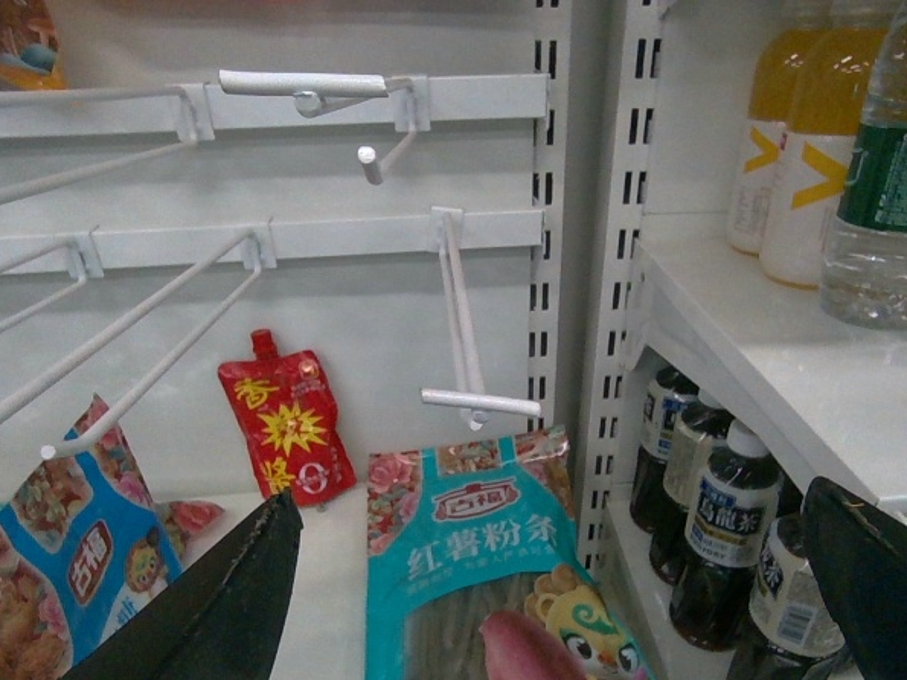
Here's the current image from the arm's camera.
Tell me the horizontal and vertical moves to align the end effector with the teal noodle packet at pixel (496, 612). Give it in centimeters. 0.6 left / 29.0 down
From the tips of the fingers, how far forward along the approach axis is the teal noodle packet at pixel (496, 612), in centimeters? Digits only. 21.6
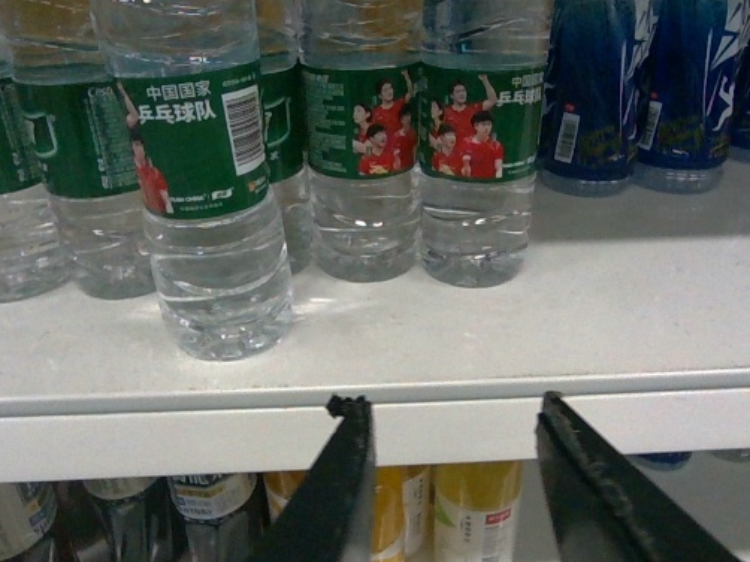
From the tips of the fingers, how far forward along the approach axis is the blue bottles, in centimeters? Digits only. 37.0
